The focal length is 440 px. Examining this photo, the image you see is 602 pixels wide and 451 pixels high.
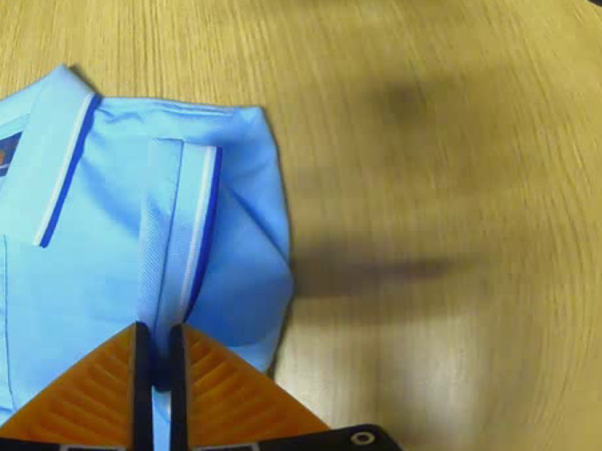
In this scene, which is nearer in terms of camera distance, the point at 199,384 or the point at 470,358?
the point at 199,384

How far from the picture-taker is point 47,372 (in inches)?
7.80

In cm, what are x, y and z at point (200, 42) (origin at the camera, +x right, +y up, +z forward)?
(-5.3, 11.9, 22.0)

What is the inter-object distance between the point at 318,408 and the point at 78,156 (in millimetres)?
196

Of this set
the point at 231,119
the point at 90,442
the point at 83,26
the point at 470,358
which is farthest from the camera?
the point at 83,26

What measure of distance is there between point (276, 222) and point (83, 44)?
18.8 centimetres

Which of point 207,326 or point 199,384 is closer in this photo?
point 199,384

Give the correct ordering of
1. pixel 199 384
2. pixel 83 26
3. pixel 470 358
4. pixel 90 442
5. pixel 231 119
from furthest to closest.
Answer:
pixel 83 26 → pixel 231 119 → pixel 470 358 → pixel 199 384 → pixel 90 442

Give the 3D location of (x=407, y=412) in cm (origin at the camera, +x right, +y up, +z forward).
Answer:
(5.9, -10.1, 18.3)

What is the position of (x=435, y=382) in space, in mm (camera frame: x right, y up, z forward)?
(69, -84, 183)

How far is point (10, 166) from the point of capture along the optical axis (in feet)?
0.675

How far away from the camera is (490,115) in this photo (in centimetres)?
19.4

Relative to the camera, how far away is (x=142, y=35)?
0.739 ft

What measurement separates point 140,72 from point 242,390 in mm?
205

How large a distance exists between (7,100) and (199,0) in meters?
0.152

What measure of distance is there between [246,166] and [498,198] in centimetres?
12.4

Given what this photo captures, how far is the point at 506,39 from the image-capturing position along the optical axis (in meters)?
0.196

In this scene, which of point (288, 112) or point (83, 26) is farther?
point (83, 26)

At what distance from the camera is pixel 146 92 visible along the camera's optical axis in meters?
0.220

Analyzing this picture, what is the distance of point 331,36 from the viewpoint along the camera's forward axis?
0.686 feet

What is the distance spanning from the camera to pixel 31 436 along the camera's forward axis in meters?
0.072

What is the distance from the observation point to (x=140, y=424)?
88mm
